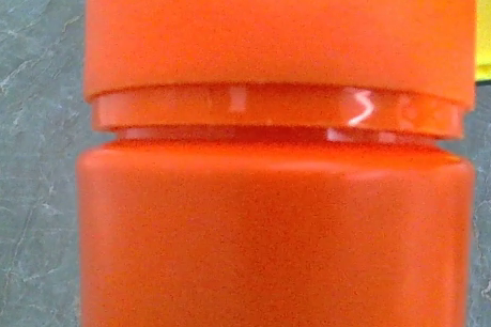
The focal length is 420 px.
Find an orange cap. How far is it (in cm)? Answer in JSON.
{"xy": [365, 5], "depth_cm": 4.7}
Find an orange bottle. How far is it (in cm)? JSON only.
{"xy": [275, 208], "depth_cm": 4.6}
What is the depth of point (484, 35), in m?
0.107
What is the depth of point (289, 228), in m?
0.046
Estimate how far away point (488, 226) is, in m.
0.331
